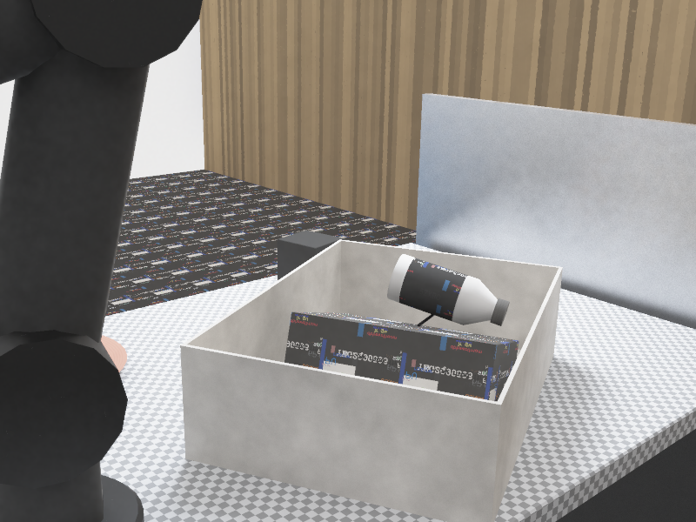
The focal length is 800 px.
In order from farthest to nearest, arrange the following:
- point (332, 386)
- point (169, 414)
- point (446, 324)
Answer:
1. point (446, 324)
2. point (169, 414)
3. point (332, 386)

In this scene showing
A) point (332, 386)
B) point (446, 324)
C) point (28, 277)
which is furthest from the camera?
point (446, 324)

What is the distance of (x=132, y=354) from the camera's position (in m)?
1.019

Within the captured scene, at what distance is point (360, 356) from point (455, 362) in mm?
99

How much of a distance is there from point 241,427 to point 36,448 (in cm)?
23.2

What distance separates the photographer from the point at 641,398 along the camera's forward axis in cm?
92.7

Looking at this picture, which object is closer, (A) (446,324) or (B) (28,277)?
(B) (28,277)

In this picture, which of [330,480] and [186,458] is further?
[186,458]

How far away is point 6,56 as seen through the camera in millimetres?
488

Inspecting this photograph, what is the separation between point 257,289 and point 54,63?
0.772 m

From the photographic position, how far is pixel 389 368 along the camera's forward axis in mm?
815

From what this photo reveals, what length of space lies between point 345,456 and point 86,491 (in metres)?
0.224

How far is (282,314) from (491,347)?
27.4 centimetres

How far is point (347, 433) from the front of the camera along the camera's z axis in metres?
0.709

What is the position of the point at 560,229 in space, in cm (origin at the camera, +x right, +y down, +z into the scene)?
(34.5, -5.2, 130.6)

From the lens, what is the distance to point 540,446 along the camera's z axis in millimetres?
820

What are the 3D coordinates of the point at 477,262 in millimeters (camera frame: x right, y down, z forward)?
(167, 2, 1039)

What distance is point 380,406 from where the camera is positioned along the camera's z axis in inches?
27.12

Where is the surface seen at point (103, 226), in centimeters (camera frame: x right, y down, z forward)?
(-16.8, -2.4, 55.3)

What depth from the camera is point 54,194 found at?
0.528 meters

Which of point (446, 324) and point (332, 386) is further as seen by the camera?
point (446, 324)

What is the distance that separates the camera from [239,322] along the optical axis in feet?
2.782

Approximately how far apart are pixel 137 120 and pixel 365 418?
0.317 metres
